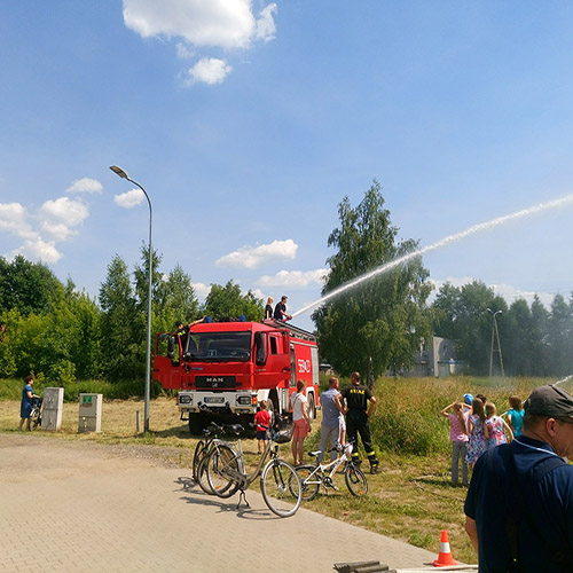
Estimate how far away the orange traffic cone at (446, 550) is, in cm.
561.7
